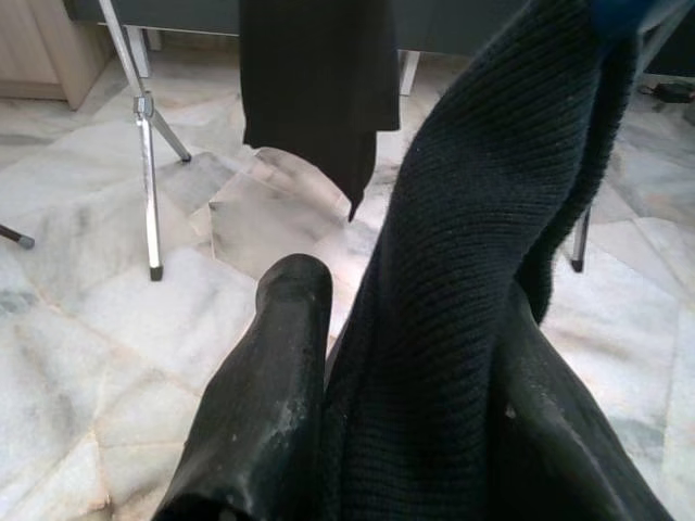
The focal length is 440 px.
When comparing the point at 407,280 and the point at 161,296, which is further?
the point at 161,296

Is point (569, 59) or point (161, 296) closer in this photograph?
point (569, 59)

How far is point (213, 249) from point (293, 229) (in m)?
0.197

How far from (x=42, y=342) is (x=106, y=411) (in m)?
0.201

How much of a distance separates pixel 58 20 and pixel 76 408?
106.8 centimetres

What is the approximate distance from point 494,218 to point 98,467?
835 millimetres

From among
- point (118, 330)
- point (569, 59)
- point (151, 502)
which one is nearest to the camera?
point (569, 59)

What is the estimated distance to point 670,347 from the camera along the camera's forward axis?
3.196ft

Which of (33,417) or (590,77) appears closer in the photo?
(590,77)

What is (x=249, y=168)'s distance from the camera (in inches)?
47.51

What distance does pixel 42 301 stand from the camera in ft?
2.831

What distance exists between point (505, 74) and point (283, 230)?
101.8 cm

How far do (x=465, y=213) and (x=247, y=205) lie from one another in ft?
3.563

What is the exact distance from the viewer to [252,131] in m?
1.009

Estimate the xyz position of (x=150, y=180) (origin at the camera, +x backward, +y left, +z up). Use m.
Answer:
(-0.872, 0.396, 0.166)

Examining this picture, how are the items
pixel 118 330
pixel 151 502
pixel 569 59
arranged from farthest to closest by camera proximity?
pixel 118 330 → pixel 151 502 → pixel 569 59

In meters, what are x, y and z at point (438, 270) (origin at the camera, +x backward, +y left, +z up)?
(-0.061, -0.013, -0.001)

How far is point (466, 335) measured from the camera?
59mm

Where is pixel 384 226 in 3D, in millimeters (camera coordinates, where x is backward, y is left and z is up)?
(-73, -6, 6)

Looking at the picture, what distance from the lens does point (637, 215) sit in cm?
130.2

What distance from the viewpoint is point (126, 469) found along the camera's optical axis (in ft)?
2.298

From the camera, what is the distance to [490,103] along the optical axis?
0.065 m

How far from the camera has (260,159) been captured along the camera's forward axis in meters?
1.239
